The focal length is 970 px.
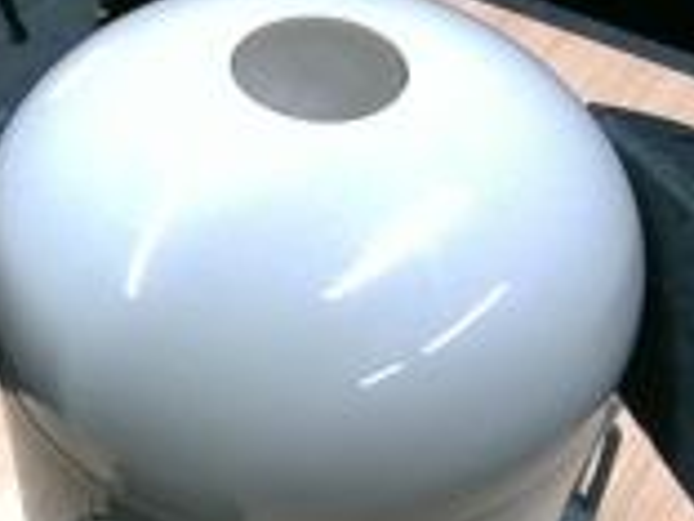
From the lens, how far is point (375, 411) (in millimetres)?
69

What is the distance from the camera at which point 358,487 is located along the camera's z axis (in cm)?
6.9

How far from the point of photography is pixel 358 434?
0.225 feet

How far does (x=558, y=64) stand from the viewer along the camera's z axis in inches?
22.39

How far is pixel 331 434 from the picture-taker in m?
0.068

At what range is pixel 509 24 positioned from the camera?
23.40 inches

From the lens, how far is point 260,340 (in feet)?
0.223

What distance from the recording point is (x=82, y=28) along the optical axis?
5.441 ft

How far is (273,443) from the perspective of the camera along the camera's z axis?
0.068 metres
